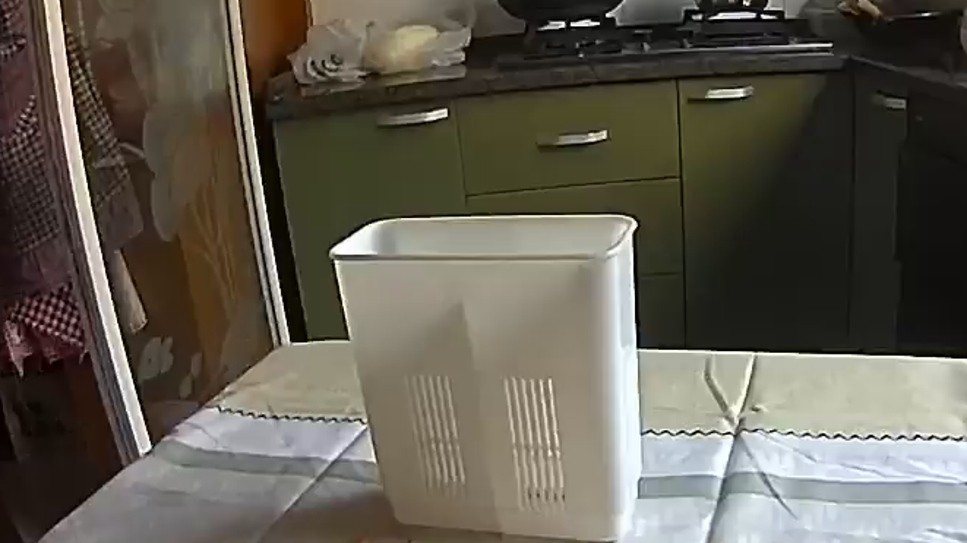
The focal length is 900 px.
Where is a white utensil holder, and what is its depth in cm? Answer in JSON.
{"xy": [493, 331], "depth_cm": 41.4}
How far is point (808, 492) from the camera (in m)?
0.482
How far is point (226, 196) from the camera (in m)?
1.582
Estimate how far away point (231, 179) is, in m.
1.612
